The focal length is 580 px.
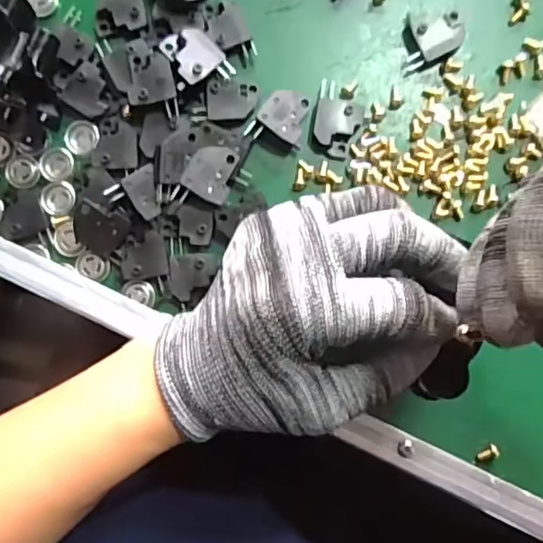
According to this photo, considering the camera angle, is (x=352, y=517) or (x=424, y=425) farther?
(x=352, y=517)

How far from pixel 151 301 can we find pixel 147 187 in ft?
0.195

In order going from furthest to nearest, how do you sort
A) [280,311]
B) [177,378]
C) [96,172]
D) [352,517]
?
1. [352,517]
2. [96,172]
3. [177,378]
4. [280,311]

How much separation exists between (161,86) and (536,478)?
0.279 meters

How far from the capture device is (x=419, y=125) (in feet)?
1.020

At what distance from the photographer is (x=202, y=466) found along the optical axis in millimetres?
387

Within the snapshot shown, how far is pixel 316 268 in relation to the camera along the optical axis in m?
0.211

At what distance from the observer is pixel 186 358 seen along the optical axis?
23.9 centimetres

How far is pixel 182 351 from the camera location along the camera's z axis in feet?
0.796

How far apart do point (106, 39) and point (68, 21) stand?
0.89 inches

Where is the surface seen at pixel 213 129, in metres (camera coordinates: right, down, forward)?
(-0.031, -0.074, 0.302)

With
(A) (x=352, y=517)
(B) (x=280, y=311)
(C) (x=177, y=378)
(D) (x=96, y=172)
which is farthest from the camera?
(A) (x=352, y=517)

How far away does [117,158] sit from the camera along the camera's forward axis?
30.1 cm

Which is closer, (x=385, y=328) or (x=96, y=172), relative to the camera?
(x=385, y=328)

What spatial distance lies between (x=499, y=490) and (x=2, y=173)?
307 mm

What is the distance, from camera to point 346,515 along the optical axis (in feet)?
1.293

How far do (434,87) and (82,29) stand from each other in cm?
18.8

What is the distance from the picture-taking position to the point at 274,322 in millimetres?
204

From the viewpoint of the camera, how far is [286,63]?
1.023 ft

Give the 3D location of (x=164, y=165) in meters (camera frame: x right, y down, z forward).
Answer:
(-0.054, -0.054, 0.292)

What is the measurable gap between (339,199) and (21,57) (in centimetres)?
17.2

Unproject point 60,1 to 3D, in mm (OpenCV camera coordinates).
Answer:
(-114, -146, 308)

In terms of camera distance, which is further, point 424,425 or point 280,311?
point 424,425
